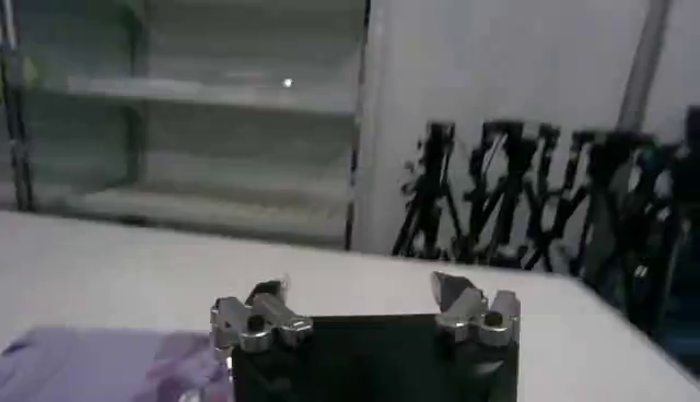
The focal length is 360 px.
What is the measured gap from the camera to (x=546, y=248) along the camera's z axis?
1236 mm

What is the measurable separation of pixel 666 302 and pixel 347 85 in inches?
50.47

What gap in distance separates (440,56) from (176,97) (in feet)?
3.308

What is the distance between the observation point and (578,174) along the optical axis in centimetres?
133.1

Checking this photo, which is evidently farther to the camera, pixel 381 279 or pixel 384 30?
pixel 384 30

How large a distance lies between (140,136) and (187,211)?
567mm

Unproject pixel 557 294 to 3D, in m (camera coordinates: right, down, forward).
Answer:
(0.334, 0.142, 0.591)

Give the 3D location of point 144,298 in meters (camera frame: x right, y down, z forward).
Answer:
(-0.279, 0.121, 0.478)

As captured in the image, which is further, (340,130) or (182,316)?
(340,130)

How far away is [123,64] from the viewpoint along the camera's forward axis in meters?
1.346

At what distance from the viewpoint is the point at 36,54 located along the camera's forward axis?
1.024 m

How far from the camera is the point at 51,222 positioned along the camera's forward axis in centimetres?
73.6

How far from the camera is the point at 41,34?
1.032 meters

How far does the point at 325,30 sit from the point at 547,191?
3.261ft

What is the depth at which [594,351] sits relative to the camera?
0.441 meters

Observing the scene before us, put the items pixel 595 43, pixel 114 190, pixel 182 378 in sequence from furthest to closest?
1. pixel 595 43
2. pixel 114 190
3. pixel 182 378

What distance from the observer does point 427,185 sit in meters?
1.165

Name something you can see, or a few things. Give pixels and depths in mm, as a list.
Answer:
- shirt [105,366]: 346 mm
